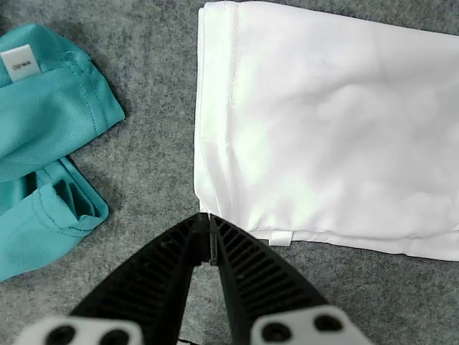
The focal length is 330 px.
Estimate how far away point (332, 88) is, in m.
0.200
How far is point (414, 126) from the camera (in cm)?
20.7
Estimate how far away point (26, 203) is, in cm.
19.6
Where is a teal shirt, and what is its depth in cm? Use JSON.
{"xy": [50, 108], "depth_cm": 17.8}
